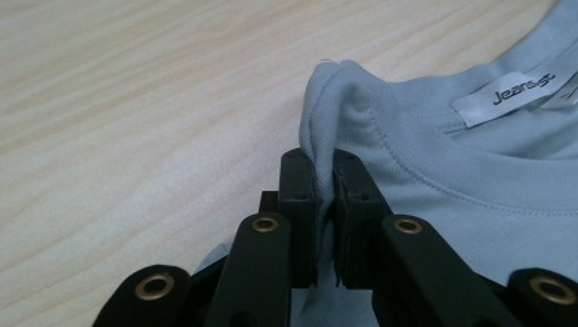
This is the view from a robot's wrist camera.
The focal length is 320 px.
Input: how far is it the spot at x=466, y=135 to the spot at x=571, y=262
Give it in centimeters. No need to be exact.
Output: Estimated: 5 centimeters.
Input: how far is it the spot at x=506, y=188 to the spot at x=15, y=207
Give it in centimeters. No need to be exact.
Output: Estimated: 18 centimeters.
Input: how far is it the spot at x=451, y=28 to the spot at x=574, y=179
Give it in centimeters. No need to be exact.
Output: Estimated: 9 centimeters.
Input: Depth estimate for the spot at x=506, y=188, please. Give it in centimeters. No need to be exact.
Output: Maybe 10 centimeters.
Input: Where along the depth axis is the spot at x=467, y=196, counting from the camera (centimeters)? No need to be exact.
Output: Roughly 10 centimeters from the viewpoint.
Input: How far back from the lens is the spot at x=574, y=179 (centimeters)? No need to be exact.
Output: Around 10 centimeters.
